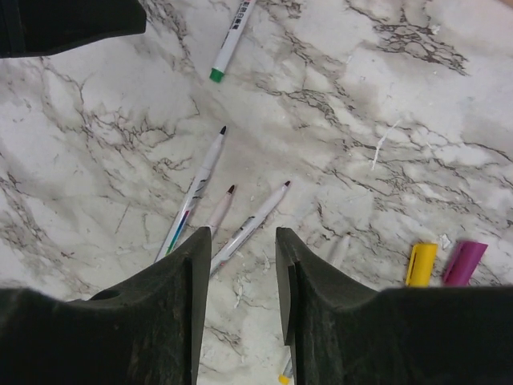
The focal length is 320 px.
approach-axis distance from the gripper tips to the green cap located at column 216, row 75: 14.0cm
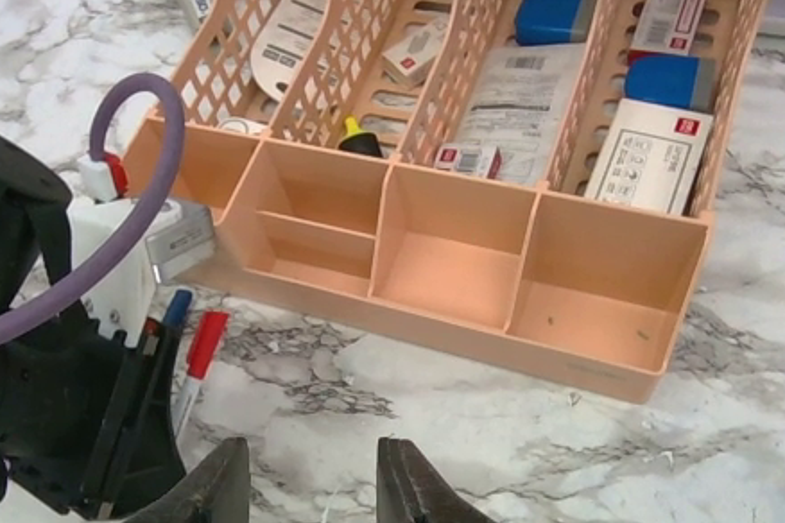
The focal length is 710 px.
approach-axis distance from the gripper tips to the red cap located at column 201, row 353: 18.7cm
